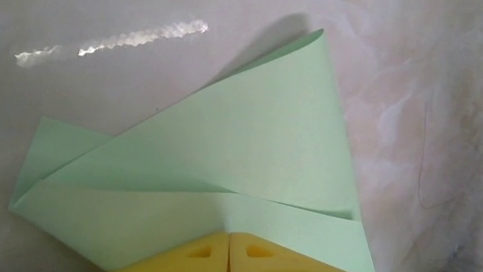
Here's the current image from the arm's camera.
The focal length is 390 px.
The left-right offset of the pale mint-green paper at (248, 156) with respect to the end effector is 0.4 cm right.
According to the wrist camera, the pale mint-green paper sits relative to the claw's center line at 2.1 cm up.
The pale mint-green paper sits 9.2 cm from the camera.
